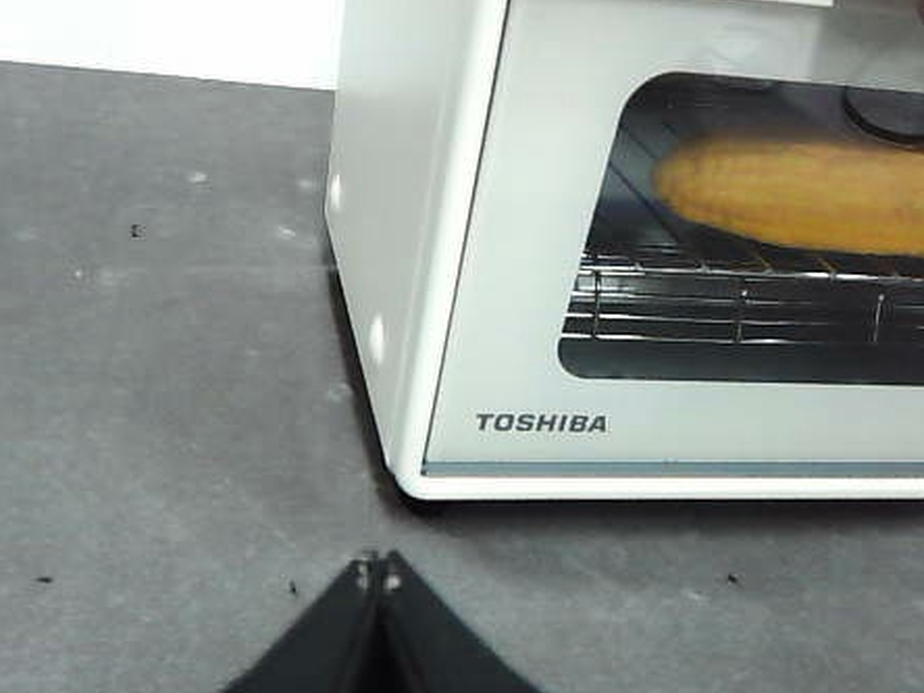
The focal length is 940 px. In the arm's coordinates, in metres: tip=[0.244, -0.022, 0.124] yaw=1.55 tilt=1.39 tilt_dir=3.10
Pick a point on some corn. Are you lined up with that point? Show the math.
Corn: at (808, 194)
Going straight down, the gripper lands: below the image
Error right in the image ≈ 0.114 m
Error up in the image ≈ 0.154 m
Image right, in the arm's axes = (cos(yaw), sin(yaw)) = (cos(1.55), sin(1.55)) = (0.021, 1.000)
Image up, in the arm's axes = (-sin(yaw), cos(yaw)) = (-1.000, 0.021)
Move = error right * image right + error up * image up = 0.114 * (0.021, 1.000) + 0.154 * (-1.000, 0.021) = (-0.152, 0.117) m
New position = tip + move = (0.244, -0.022) + (-0.152, 0.117) = (0.092, 0.095) m
Distance to move = sqrt((-0.152)^2 + 0.117^2) = 0.192 m
Lined up (within 0.02 m)? 0.192 >= 0.02, so no
